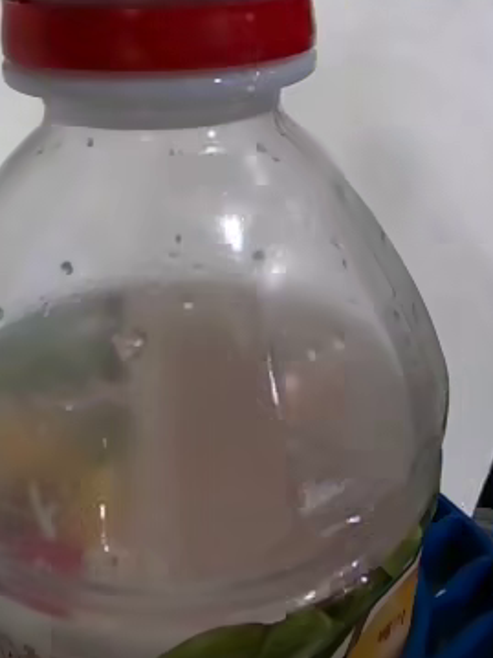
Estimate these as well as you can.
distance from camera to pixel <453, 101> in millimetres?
approx. 453 mm
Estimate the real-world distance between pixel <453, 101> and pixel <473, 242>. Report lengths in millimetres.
approx. 92 mm
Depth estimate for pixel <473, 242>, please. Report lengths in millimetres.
approx. 442 mm
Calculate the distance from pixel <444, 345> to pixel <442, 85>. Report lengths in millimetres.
approx. 167 mm
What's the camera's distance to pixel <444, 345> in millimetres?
approx. 419 mm
